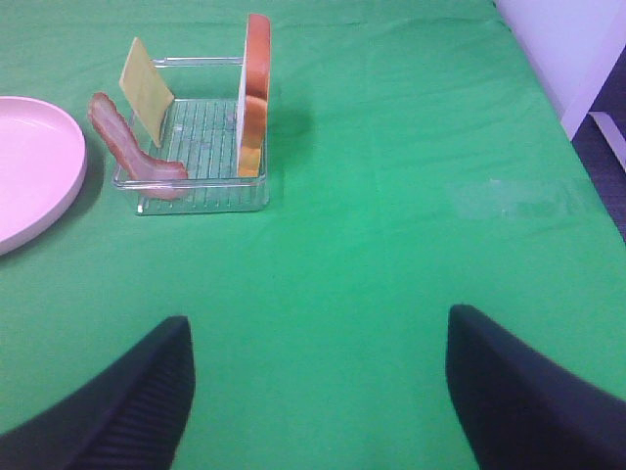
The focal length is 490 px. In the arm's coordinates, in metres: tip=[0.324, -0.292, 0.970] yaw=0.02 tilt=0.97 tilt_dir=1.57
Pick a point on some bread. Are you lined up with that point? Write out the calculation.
Bread: at (255, 93)
Where the gripper would land, going straight down: below the image
Gap right in the image ≈ -0.037 m
Gap up in the image ≈ 0.280 m
Image right, in the arm's axes = (cos(yaw), sin(yaw)) = (cos(0.02), sin(0.02)) = (1.000, 0.020)
Image up, in the arm's axes = (-sin(yaw), cos(yaw)) = (-0.020, 1.000)
Move = gap right * image right + gap up * image up = -0.037 * (1.000, 0.020) + 0.280 * (-0.020, 1.000) = (-0.043, 0.279) m
Target = tip + move = (0.324, -0.292) + (-0.043, 0.279) = (0.281, -0.013) m
Distance to move = sqrt((-0.043)^2 + 0.279^2) = 0.282 m
Lined up (within 0.02 m)? 0.282 >= 0.02, so no
